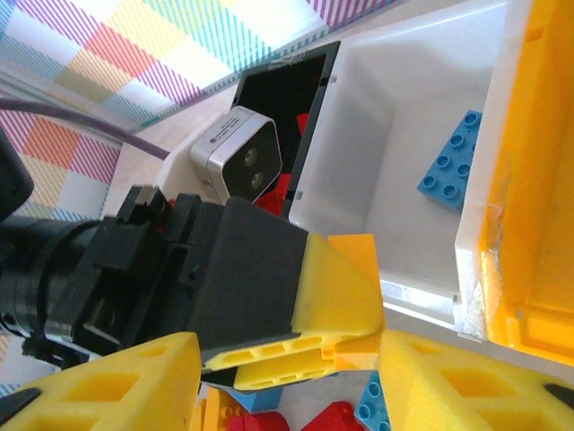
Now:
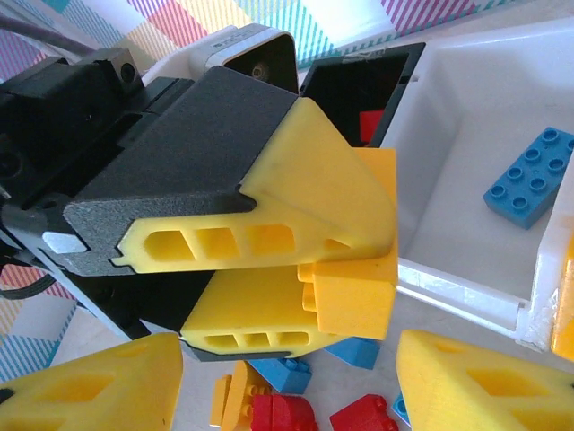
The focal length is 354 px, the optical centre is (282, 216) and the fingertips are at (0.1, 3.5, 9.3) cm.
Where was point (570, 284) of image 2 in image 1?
[488, 275]
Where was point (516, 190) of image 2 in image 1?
[445, 179]
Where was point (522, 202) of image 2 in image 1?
[452, 190]
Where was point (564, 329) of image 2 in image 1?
[493, 319]
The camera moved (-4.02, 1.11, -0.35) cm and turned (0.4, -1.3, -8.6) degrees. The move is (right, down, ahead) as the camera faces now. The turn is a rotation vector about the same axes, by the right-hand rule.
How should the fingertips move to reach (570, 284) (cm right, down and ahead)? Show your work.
Match in image 1: (488, 275)
Lens distortion: small
With the camera's turn undone = (488, 275) rotated by (-0.4, 1.3, 8.6) degrees = (488, 310)
Parallax in x = 488 - 570 = -82 px
Pixels from centre = 488 - 282 = 206 px
Depth = (focal length * move right - pixels from centre * move ahead) / parallax = (354 * (-4.02) - 206 * (-0.35)) / (-82) = (-1423.08 - (-72.1)) / (-82) = -1350.98 / (-82) = 16.5 cm
Right of the camera: about 13.6 cm
Down from the camera: about 3.2 cm
Offset = (right, down, depth) - fingertips = (13.6, 3.2, 16.5) - (0.1, 3.5, 9.3) = (13.5, -0.3, 7.2) cm
Would the fingertips close on that exact spot? no
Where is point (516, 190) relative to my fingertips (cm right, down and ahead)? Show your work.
Match in image 1: (445, 179)
Lens distortion: small
With the camera's turn undone = (445, 179) rotated by (-0.4, 1.3, 8.6) degrees = (458, 207)
Parallax in x = 458 - 516 = -58 px
Pixels from centre = 458 - 282 = 176 px
Depth = (focal length * move right - pixels from centre * move ahead) / parallax = (354 * (-4.02) - 176 * (-0.35)) / (-58) = (-1423.08 - (-61.6)) / (-58) = -1361.48 / (-58) = 23.5 cm
Right of the camera = (x - centre x) * depth / focal length = (516 - 282) * 23.5 / 354 = 15.5 cm
Down from the camera = (y - centre y) * depth / focal length = (190 - 216) * 23.5 / 354 = -1.7 cm
Offset = (right, down, depth) - fingertips = (15.5, -1.7, 23.5) - (0.1, 3.5, 9.3) = (15.4, -5.2, 14.2) cm
Would the fingertips close on that exact spot? no
